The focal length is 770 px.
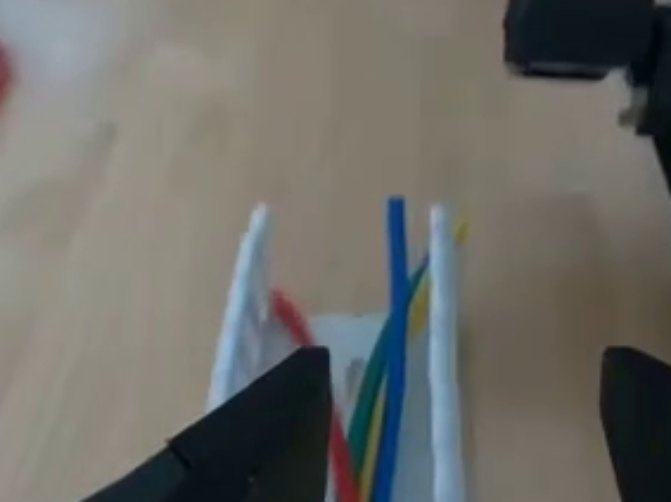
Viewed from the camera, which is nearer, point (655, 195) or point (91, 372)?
point (91, 372)

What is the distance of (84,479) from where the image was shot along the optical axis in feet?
0.663

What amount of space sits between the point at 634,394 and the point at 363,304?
0.467ft

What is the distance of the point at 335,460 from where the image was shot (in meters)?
0.195

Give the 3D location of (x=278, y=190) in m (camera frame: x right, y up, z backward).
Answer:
(-0.019, 0.021, -0.268)

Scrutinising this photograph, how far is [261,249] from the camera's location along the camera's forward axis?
0.805 feet

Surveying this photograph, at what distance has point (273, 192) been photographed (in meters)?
0.267

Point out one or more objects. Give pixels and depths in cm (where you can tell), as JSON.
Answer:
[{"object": "cables", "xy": [366, 455]}, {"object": "duct", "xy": [437, 410], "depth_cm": 19.8}]

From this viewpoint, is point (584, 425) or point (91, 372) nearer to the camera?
point (584, 425)

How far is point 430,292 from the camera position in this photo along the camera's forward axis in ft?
0.738

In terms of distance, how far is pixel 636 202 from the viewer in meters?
0.247

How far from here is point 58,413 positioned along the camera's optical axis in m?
0.216

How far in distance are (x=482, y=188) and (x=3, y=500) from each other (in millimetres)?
168

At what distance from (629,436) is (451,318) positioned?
12.4 cm

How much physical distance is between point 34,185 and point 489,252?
0.161m

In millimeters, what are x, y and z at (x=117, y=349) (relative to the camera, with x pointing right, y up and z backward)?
(-62, -28, -229)

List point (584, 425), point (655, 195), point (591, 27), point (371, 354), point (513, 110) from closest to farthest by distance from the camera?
point (591, 27) → point (584, 425) → point (371, 354) → point (655, 195) → point (513, 110)

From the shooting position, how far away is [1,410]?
0.219 metres
